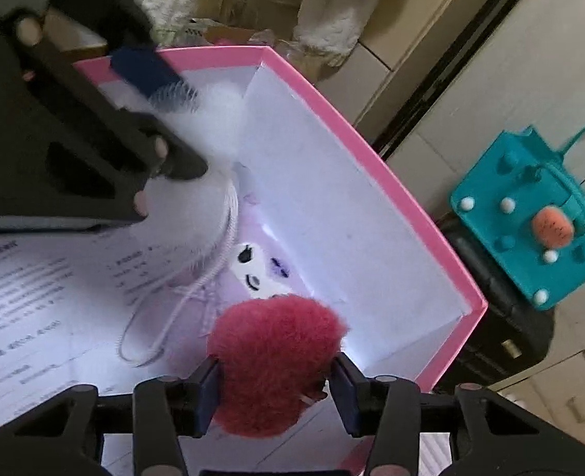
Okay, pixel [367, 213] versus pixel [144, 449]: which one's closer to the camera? pixel [144, 449]
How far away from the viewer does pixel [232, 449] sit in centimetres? 18.9
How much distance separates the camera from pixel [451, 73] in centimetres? 77.3
